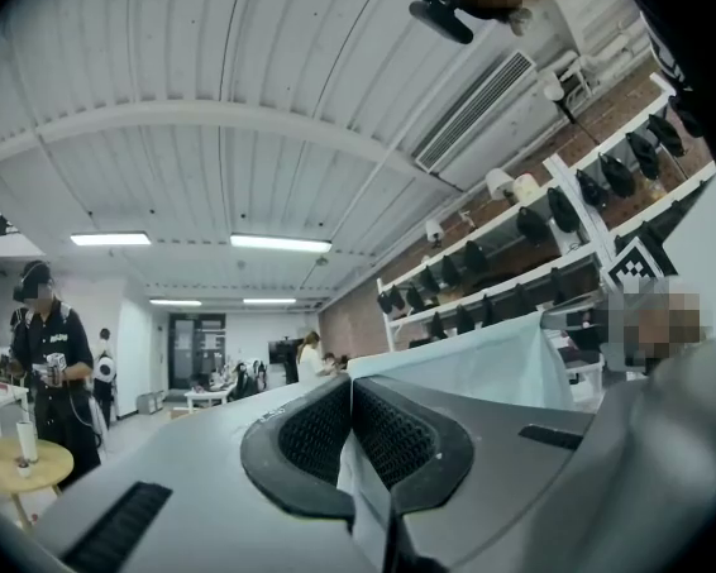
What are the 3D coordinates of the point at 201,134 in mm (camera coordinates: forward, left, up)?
(985, 1228, 1213)

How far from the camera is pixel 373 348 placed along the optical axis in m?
3.478

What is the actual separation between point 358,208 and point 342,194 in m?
0.339

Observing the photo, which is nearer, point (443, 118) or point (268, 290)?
point (443, 118)

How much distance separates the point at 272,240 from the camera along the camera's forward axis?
2.002m

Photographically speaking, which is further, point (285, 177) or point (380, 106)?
point (285, 177)

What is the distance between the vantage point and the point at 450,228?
2117 millimetres

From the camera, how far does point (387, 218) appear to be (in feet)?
8.598

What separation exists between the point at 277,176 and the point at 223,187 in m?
0.586

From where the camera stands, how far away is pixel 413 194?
2209mm

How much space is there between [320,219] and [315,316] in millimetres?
3881

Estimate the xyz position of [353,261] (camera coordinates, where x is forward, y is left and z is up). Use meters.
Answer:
(3.546, 0.080, 0.474)

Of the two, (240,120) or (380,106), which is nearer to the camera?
(240,120)

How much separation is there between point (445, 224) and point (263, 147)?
2.125 m

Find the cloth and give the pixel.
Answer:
[478,364]

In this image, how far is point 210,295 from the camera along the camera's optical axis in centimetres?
371.0

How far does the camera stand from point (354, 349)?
13.335 ft

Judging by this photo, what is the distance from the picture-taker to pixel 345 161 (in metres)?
1.634
